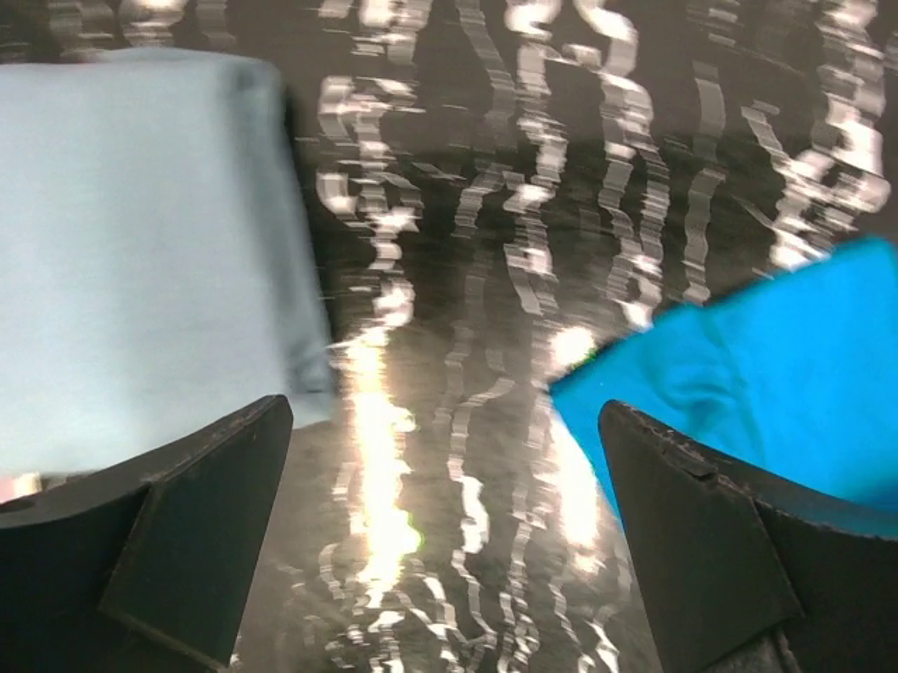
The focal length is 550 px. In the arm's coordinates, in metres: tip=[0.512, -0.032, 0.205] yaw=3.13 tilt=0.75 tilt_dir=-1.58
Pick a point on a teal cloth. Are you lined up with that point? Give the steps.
Teal cloth: pixel (778, 375)
Where the gripper would land, going straight down: (447, 338)
Offset right in the picture ≈ 0.203 m
Offset up in the picture ≈ -0.020 m
Picture right, in the arm's axes = (cos(yaw), sin(yaw)) = (cos(3.13), sin(3.13)) = (-1.000, 0.012)
Picture up, in the arm's axes = (-sin(yaw), cos(yaw)) = (-0.012, -1.000)
Move = offset right × picture right + offset up × picture up = 0.203 × (-1.000, 0.012) + (-0.020) × (-0.012, -1.000) = (-0.203, 0.022) m
New position = tip + move = (0.512, -0.032) + (-0.203, 0.022) = (0.309, -0.010) m
Distance to move = √((-0.203)² + 0.022²) = 0.204 m
Lined up (within 0.02 m)? 0.204 ≥ 0.02, so no
